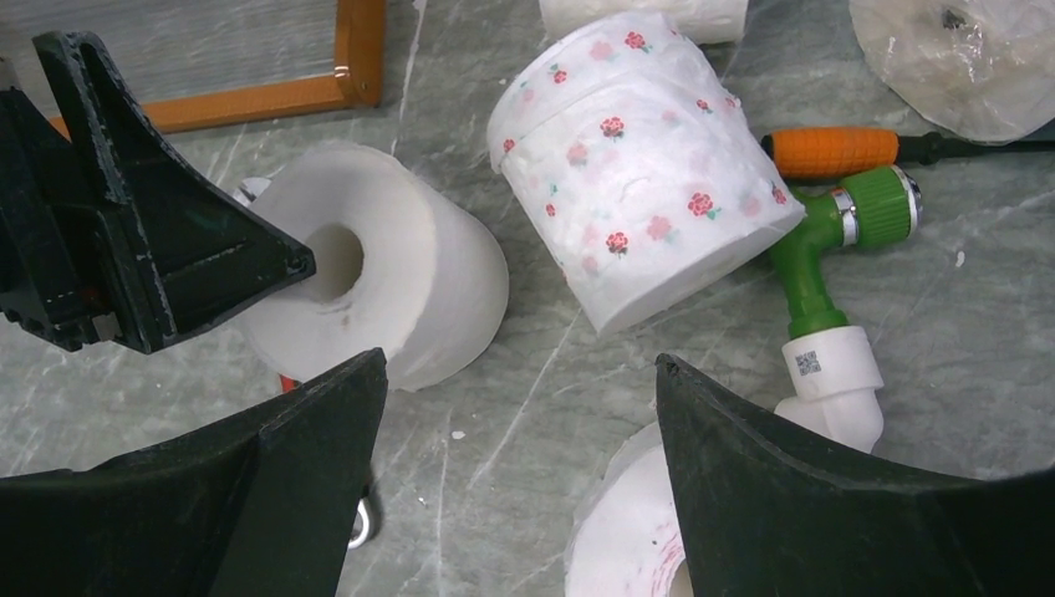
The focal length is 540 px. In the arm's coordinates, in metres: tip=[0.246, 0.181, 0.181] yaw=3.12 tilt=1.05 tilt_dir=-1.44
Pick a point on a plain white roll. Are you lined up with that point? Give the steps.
Plain white roll: at (404, 292)
Going straight down, the gripper lands at: (608, 372)
Error right in the image ~ -0.074 m
Error up in the image ~ 0.034 m
Image right, in the arm's axes = (cos(yaw), sin(yaw)) = (cos(3.12), sin(3.12)) = (-1.000, 0.022)
Image up, in the arm's axes = (-sin(yaw), cos(yaw)) = (-0.022, -1.000)
Move = error right * image right + error up * image up = -0.074 * (-1.000, 0.022) + 0.034 * (-0.022, -1.000) = (0.073, -0.036) m
Goal = tip + move = (0.246, 0.181) + (0.073, -0.036) = (0.319, 0.145) m
Length of the move = sqrt(0.073**2 + (-0.036)**2) = 0.081 m
Lined up (within 0.02 m)? 0.081 >= 0.02, so no
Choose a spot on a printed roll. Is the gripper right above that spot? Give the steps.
Printed roll: at (627, 156)
Going straight down, the gripper lands at: (608, 372)
Error right in the image ~ 0.025 m
Error up in the image ~ 0.086 m
Image right, in the arm's axes = (cos(yaw), sin(yaw)) = (cos(3.12), sin(3.12)) = (-1.000, 0.022)
Image up, in the arm's axes = (-sin(yaw), cos(yaw)) = (-0.022, -1.000)
Move = error right * image right + error up * image up = 0.025 * (-1.000, 0.022) + 0.086 * (-0.022, -1.000) = (-0.027, -0.085) m
Goal = tip + move = (0.246, 0.181) + (-0.027, -0.085) = (0.219, 0.096) m
Length of the move = sqrt((-0.027)**2 + (-0.085)**2) = 0.089 m
Lined up (within 0.02 m)? 0.089 >= 0.02, so no
